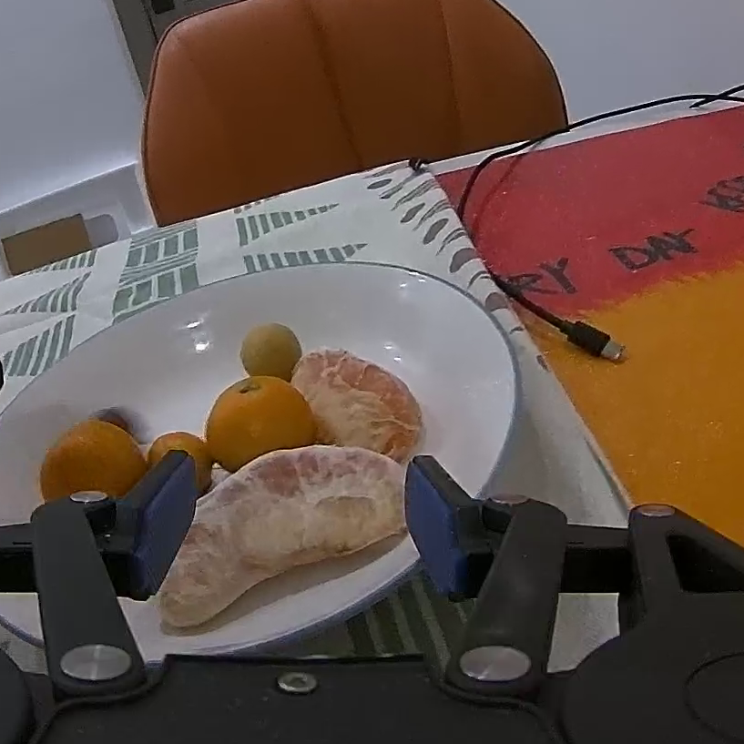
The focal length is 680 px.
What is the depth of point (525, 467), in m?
0.209
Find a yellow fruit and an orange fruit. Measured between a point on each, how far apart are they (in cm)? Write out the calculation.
Yellow fruit: pixel (270, 350), depth ≈ 29.2 cm
Orange fruit: pixel (259, 416), depth ≈ 23.6 cm
Gap in the image plane ≈ 2.0 cm
Depth gap = 29.2 − 23.6 = 5.6 cm
Distance = √(gap in the image plane² + depth gap²) = √(2.0² + 5.6²) = 5.9 cm
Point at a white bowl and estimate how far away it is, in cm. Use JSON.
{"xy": [164, 362], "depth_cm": 31.2}
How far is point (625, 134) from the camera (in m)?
0.486
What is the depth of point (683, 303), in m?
0.282
